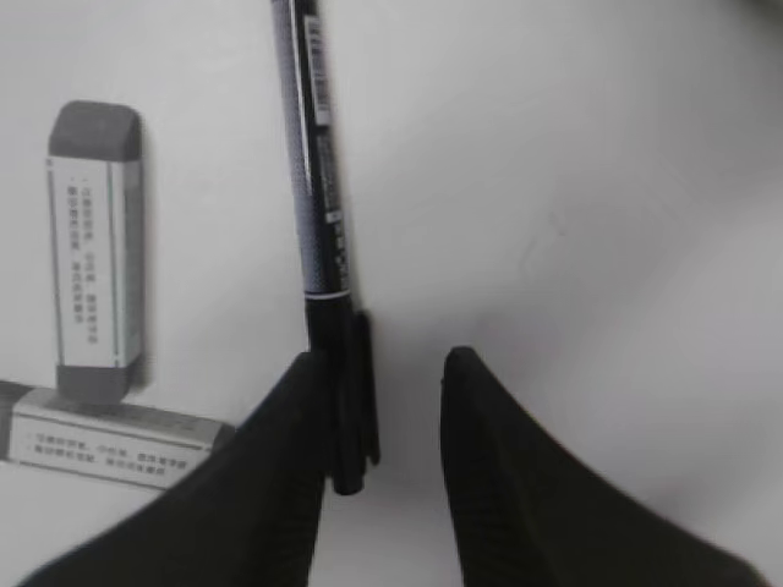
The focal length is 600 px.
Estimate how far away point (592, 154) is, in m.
0.14
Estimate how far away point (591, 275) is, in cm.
14.4
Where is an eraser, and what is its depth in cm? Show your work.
Location: (93, 164)
Endpoints: (93, 102), (100, 402)
Span in the image = √((100 − 93)² + (402 − 102)²) = 300 px
Actual span ≈ 6.5 cm
Depth = focal length × actual span / span in the image = 600 × 6.5 / 300 = 13.0 cm
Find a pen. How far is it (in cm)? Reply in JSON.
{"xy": [338, 330], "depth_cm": 13.4}
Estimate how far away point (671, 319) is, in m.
0.15
